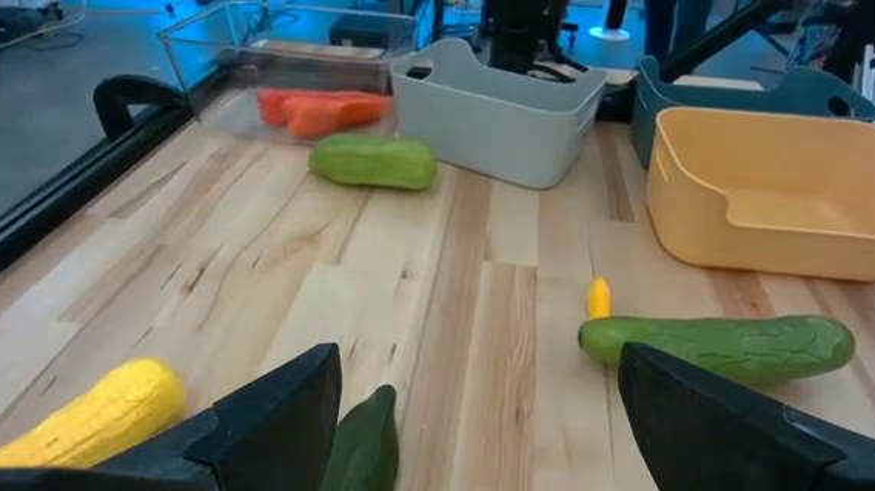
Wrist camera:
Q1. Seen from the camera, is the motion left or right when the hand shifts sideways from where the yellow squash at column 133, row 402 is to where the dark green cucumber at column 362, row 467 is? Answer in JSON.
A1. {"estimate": "right"}

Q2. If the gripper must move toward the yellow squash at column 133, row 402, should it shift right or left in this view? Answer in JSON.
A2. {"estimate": "left"}

